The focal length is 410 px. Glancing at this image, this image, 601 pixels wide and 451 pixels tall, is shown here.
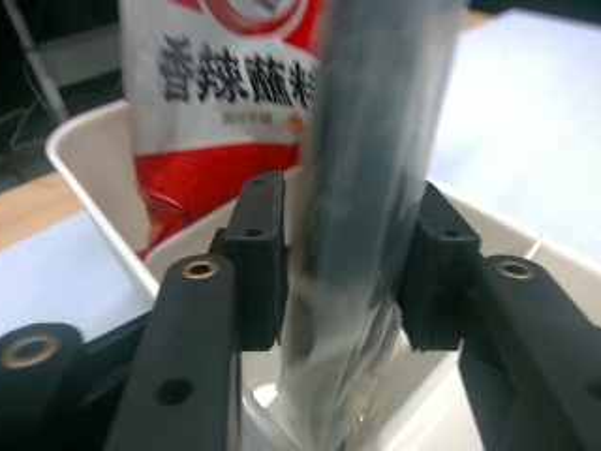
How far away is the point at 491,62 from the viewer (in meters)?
0.449

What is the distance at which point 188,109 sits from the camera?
0.182 m

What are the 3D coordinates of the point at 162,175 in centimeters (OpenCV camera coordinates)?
(-5.6, -2.0, 16.7)

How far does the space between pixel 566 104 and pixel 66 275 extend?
43.4 cm

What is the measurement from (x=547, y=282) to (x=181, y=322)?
6.3 centimetres

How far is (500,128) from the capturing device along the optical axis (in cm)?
34.7

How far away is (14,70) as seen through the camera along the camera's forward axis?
4.643 feet

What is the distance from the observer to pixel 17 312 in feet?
0.737

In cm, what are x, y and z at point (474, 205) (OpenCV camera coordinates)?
(8.3, -0.9, 19.2)

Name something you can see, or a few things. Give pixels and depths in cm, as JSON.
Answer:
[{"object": "bin", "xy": [91, 177], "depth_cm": 18.4}, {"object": "bag", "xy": [370, 141], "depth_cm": 7.3}]

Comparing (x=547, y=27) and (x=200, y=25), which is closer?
(x=200, y=25)

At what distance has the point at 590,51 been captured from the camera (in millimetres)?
467

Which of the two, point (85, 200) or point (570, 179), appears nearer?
point (85, 200)

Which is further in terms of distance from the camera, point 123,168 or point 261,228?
point 123,168

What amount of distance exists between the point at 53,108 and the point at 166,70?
1.540 meters

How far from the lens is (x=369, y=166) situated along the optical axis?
7.5 cm

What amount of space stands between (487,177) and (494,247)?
12.9 centimetres

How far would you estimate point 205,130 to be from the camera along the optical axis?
0.191 metres
